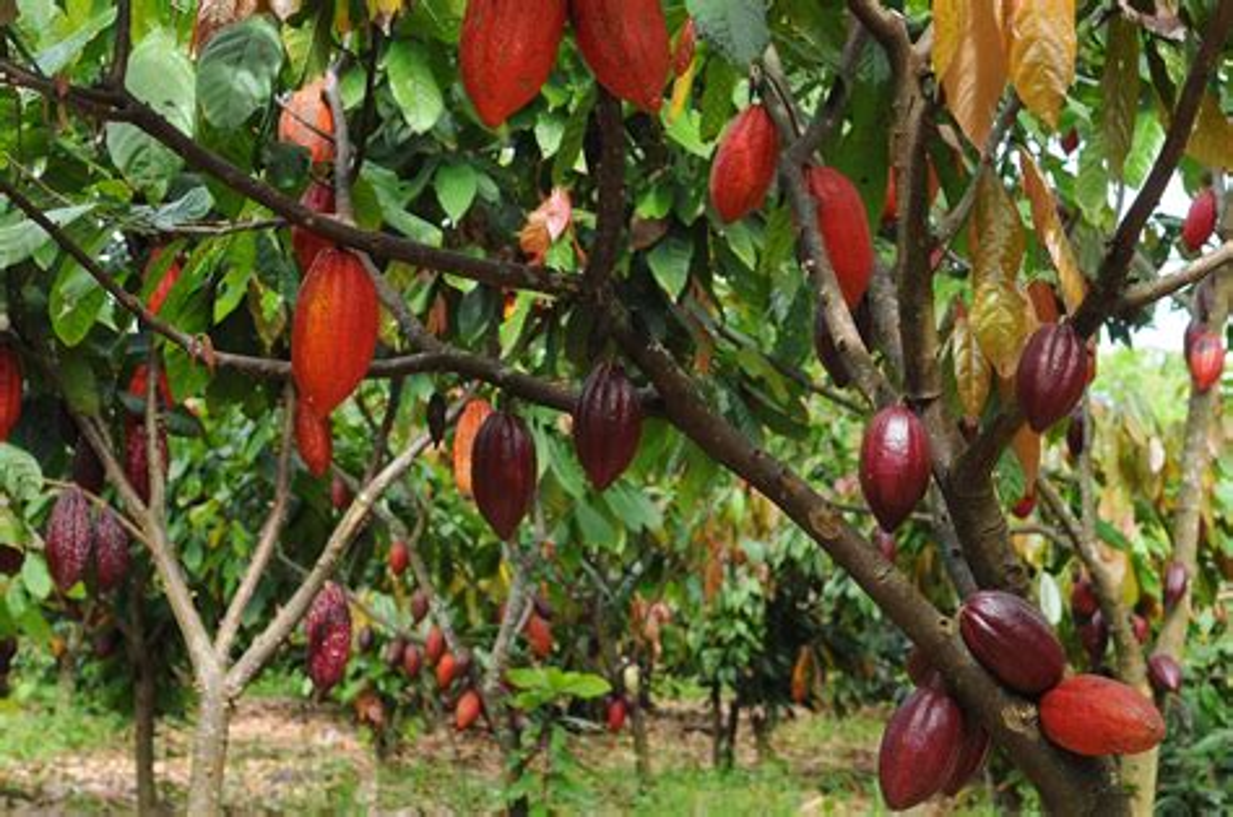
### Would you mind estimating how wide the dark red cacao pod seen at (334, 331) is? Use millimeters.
around 95 mm

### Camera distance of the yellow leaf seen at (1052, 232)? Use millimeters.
around 2584 mm

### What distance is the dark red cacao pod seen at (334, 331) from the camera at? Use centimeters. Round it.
around 270 cm

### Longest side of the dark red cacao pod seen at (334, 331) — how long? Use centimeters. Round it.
around 19 cm

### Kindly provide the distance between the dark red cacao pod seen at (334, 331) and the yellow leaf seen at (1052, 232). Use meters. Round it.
around 0.81 m

